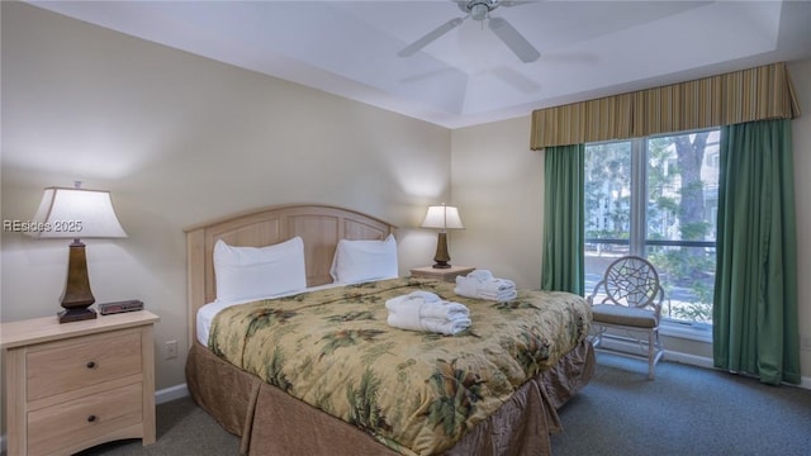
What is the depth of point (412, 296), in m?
2.115
